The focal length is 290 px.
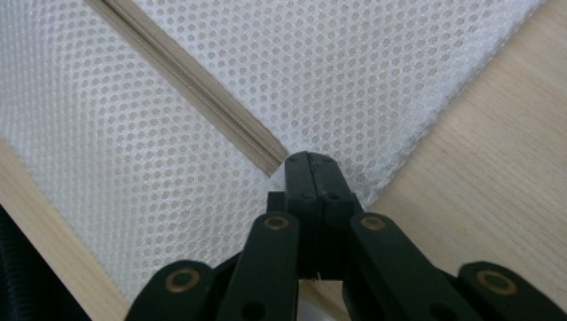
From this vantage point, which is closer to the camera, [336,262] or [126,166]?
[336,262]

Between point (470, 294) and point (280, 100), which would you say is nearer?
point (470, 294)

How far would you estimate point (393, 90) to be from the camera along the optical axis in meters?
0.11

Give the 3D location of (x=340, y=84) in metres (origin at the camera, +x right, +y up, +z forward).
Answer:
(0.022, 0.029, 0.114)

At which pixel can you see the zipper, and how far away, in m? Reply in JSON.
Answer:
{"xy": [201, 91], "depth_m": 0.123}

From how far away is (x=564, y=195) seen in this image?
0.10 meters

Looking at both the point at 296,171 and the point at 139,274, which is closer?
the point at 296,171

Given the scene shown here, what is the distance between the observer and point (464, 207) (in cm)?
10.4

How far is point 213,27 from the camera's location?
12.5 cm

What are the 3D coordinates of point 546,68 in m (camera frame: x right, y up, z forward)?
(0.094, 0.033, 0.103)

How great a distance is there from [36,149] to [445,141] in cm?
17.9

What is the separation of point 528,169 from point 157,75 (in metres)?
0.15

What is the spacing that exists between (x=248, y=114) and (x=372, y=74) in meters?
0.05

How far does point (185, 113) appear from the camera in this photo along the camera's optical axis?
0.12m

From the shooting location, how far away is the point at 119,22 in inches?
5.25

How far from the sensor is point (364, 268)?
0.06 meters

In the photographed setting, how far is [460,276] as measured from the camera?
0.189 ft

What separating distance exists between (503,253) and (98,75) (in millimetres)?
180
